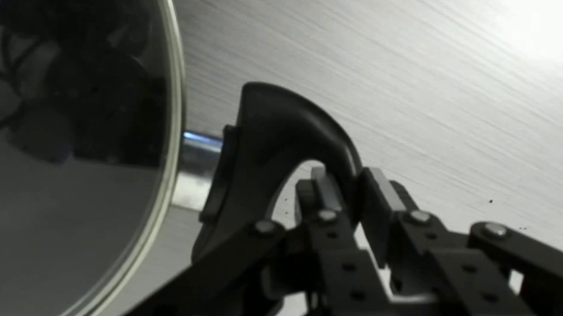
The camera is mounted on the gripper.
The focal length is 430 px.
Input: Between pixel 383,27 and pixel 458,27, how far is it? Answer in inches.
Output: That's roughly 1.8 inches.
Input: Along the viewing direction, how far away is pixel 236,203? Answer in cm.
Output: Approximately 16.5 centimeters.
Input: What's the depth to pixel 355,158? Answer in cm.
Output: The camera is 16.4 centimeters from pixel 355,158.
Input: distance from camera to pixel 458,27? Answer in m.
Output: It's about 0.259 meters away.
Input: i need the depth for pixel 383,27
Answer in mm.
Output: I'd estimate 251 millimeters.
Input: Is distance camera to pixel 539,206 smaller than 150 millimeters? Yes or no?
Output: no
